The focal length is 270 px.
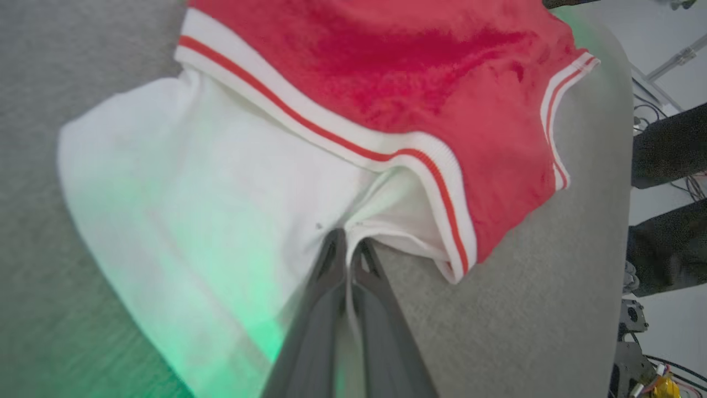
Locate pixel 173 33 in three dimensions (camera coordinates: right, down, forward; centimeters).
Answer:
(-8.2, -7.2, 12.0)

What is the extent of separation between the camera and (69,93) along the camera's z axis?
0.319 ft

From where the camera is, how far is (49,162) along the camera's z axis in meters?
0.084

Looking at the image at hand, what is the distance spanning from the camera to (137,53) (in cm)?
11.2

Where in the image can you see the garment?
[386,83]

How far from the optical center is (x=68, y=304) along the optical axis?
0.258ft

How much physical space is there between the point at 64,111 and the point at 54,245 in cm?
5.0

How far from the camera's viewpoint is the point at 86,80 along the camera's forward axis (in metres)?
0.101

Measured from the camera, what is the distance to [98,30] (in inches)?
4.40

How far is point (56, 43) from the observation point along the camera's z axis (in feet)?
0.347

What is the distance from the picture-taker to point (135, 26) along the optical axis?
0.385ft

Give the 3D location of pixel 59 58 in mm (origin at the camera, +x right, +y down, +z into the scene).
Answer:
(-119, -54, 103)
